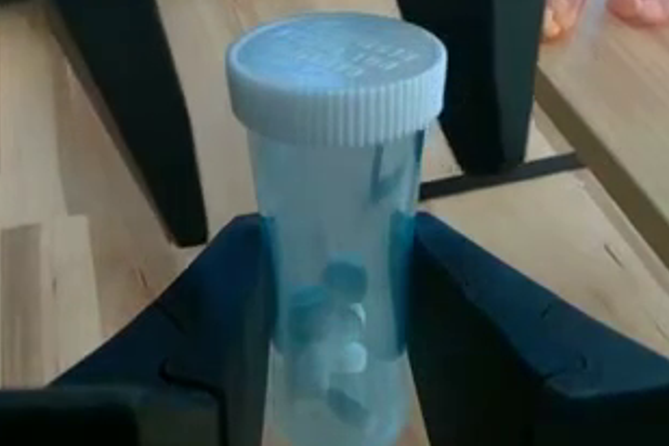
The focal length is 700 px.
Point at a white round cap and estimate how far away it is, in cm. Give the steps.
Position in the image: (336, 74)
Edge pixels: (228, 80), (444, 80)
Span in pixels = 444 - 228 = 216 px
Physical span: about 2.7 cm
Depth = focal length * physical span / span in pixels = 700 * 2.7 / 216 = 8.8 cm
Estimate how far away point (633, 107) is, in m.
0.22
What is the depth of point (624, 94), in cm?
22.3
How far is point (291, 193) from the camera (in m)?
0.09
